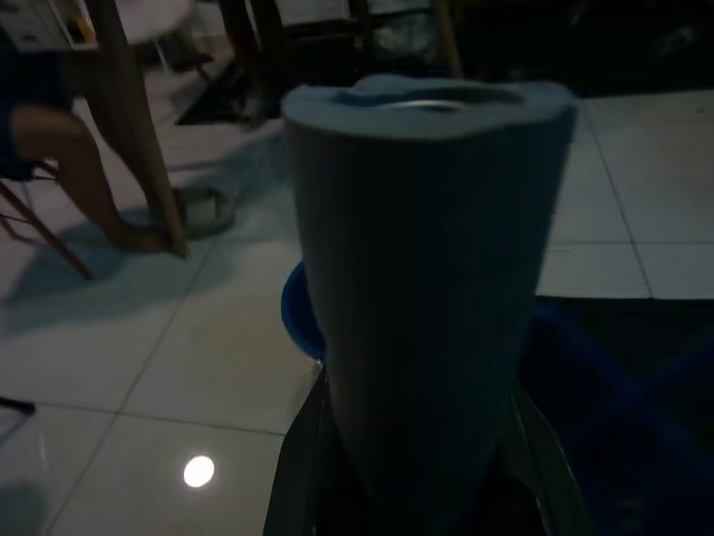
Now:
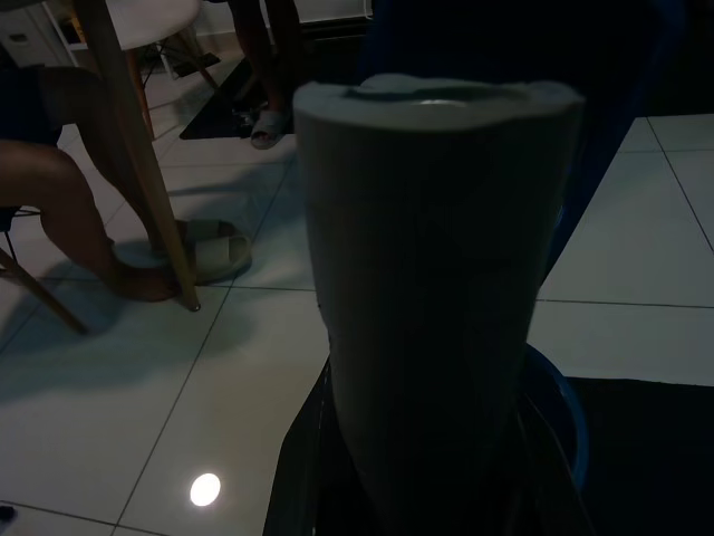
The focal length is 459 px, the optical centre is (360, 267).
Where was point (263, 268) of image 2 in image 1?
[245, 224]
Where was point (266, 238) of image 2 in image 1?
[248, 202]
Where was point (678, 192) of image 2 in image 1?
[597, 157]
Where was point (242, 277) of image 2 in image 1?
[226, 232]
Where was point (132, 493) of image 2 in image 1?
[130, 392]
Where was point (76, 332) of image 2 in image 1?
[83, 277]
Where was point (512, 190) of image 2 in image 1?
on the gripper
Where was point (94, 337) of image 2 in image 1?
[99, 282]
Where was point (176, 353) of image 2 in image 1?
[169, 291]
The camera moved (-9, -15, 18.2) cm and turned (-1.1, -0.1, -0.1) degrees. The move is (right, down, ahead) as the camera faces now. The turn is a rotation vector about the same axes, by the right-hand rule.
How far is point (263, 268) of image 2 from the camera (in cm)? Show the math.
In image 1: (245, 224)
Lens distortion: small
Without the rotation = (245, 224) rotated by (1.1, 0.1, 0.1) degrees = (246, 215)
Disparity in y = 215 - 268 = -53 px
Pixels from centre = 215 - 267 = -52 px
Depth = (focal length · move down - pixels from centre · move ahead) / disparity = (459 · (-15) - (-52) · 18.2) / (-53) = (-6885 - (-946.4)) / (-53) = -5938.6 / (-53) = 112.0 cm
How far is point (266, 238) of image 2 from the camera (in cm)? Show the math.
In image 1: (248, 202)
Lens distortion: small
Without the rotation = (248, 202) rotated by (1.1, 0.1, 0.1) degrees = (249, 193)
Disparity in y = 193 - 238 = -45 px
Pixels from centre = 193 - 267 = -74 px
Depth = (focal length · move down - pixels from centre · move ahead) / disparity = (459 · (-15) - (-74) · 18.2) / (-45) = (-6885 - (-1346.8)) / (-45) = -5538.2 / (-45) = 123.1 cm
